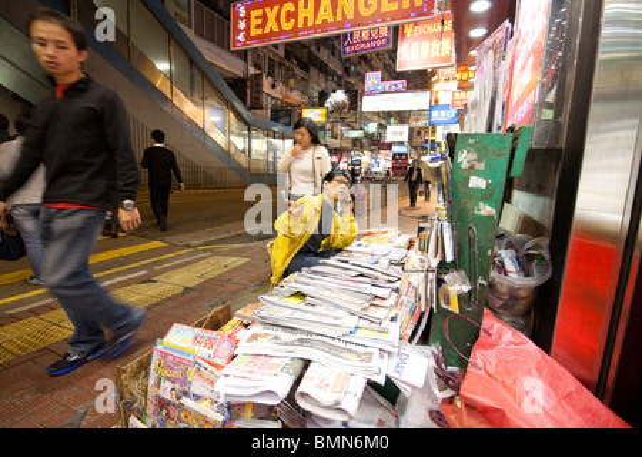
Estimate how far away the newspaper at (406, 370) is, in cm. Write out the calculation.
Opposite edges: (420, 345), (407, 396)
Actual span: about 21.3 cm
Span in pixels = sqrt((420 - 407)^2 + (396 - 345)^2) = 53 px
Focal length: about 310 px
Depth = focal length * actual span / span in pixels = 310 * 21.3 / 53 = 124.6 cm
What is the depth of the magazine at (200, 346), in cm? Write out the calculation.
Opposite edges: (168, 330), (233, 355)
Actual span: about 29.4 cm
Span in pixels = sqrt((233 - 168)^2 + (355 - 330)^2) = 70 px
Depth = focal length * actual span / span in pixels = 310 * 29.4 / 70 = 130.2 cm
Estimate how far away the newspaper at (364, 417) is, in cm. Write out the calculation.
Opposite edges: (305, 414), (396, 415)
Actual span: about 35.0 cm
Span in pixels = sqrt((396 - 305)^2 + (415 - 414)^2) = 91 px
Depth = focal length * actual span / span in pixels = 310 * 35.0 / 91 = 119.2 cm
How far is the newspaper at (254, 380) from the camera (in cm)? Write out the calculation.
Opposite edges: (214, 390), (305, 363)
Actual span: about 34.4 cm
Span in pixels = sqrt((305 - 214)^2 + (390 - 363)^2) = 95 px
Depth = focal length * actual span / span in pixels = 310 * 34.4 / 95 = 112.3 cm
